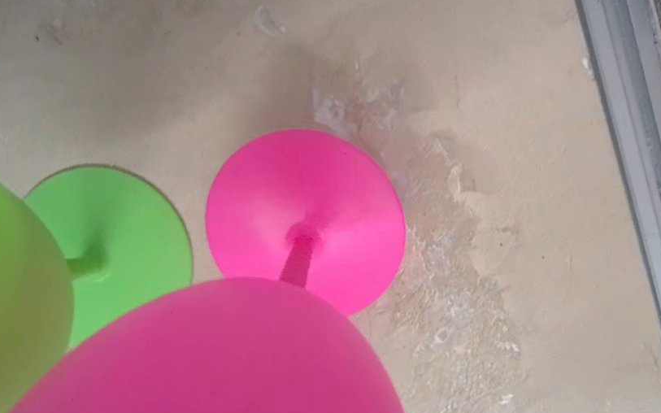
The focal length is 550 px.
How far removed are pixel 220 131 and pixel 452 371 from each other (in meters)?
0.146

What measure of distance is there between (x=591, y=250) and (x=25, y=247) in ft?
0.725

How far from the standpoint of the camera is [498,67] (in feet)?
0.808

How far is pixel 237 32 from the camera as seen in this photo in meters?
0.252

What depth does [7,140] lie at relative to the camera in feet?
0.843

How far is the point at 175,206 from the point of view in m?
0.255

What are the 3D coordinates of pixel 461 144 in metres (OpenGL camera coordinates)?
(0.061, 0.026, -0.248)

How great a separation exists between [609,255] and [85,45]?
0.245 metres

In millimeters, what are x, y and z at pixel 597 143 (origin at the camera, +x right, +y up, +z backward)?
(125, 28, -244)

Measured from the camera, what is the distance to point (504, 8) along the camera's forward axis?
0.246m

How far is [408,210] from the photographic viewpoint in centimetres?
24.9

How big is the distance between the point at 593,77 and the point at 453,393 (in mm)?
153

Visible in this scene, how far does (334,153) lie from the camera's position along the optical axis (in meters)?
0.237

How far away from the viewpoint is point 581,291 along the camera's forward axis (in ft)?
0.807

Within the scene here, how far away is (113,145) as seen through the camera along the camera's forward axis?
0.255 metres

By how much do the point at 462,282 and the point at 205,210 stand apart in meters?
0.119

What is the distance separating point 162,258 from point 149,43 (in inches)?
3.32

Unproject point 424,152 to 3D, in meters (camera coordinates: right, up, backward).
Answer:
(0.044, 0.022, -0.248)
